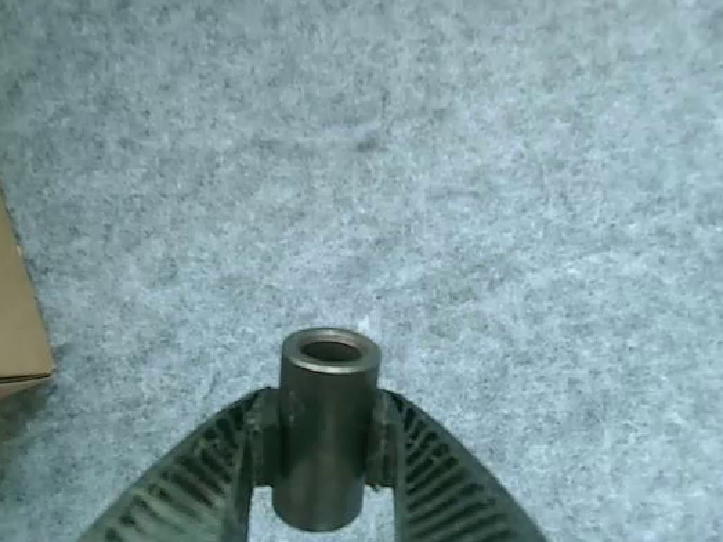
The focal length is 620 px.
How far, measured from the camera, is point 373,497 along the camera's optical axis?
0.557 feet

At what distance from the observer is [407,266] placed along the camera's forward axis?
0.176 metres

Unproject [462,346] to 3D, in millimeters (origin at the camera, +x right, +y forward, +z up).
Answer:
(28, 172, -21)

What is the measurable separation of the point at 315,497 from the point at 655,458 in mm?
99

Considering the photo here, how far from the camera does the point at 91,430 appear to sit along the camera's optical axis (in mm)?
181

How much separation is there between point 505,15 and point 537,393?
4.22 inches

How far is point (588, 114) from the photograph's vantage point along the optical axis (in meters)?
0.176

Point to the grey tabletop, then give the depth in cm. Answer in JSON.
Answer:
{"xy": [523, 165], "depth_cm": 17.6}

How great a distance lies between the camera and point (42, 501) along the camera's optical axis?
0.589ft

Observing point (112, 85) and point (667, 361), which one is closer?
point (667, 361)

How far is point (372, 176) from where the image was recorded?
0.180 m

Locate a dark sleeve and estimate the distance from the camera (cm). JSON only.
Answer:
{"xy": [320, 462], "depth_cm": 11.1}

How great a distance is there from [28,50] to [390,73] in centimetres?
11.4

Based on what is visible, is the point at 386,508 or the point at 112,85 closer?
the point at 386,508

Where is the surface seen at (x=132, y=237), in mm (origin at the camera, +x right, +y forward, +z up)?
(-68, 186, 10)

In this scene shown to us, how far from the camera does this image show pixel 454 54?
182 millimetres

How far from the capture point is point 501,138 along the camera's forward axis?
0.177m

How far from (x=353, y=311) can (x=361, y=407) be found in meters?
0.066
